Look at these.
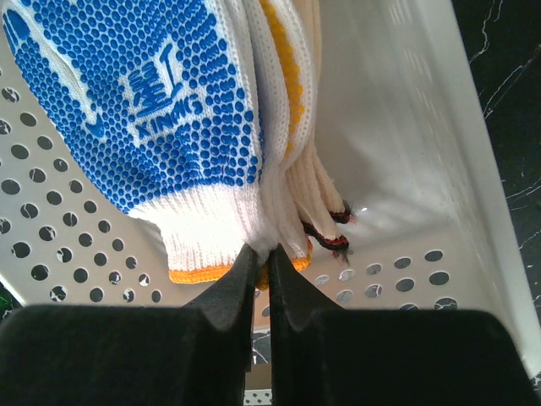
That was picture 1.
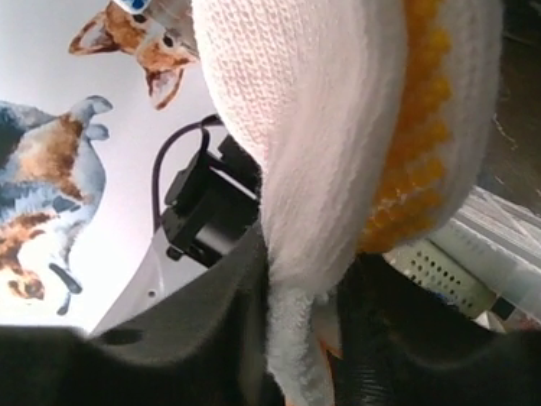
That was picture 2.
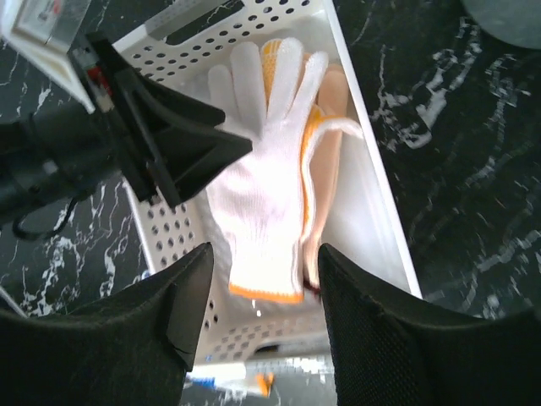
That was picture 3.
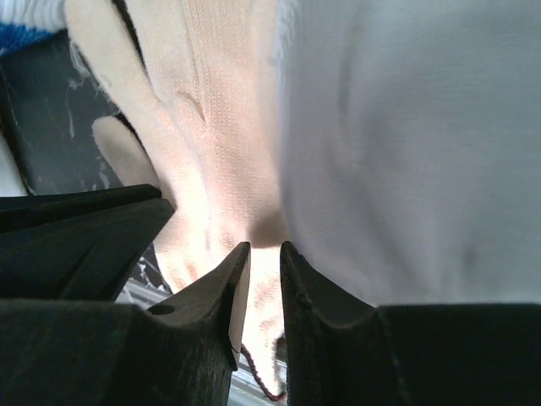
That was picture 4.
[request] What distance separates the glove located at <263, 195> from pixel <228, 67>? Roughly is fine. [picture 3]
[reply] Close to 0.14 meters.
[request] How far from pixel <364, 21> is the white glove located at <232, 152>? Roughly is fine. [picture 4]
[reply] I get 0.07 meters.
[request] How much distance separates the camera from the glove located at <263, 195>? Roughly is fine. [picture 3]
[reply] 0.30 meters from the camera.
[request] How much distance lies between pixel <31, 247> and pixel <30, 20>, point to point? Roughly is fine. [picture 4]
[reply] I get 0.10 meters.
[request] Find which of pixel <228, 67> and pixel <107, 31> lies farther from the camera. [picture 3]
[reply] The more distant is pixel <107, 31>.
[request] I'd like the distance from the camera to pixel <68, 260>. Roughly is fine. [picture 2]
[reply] It's about 0.81 meters away.
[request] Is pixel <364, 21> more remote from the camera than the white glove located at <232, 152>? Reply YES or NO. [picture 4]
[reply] NO
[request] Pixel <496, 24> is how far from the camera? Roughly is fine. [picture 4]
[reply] It's roughly 0.08 meters from the lens.
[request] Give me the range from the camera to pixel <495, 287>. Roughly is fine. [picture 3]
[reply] Estimated at 0.27 meters.
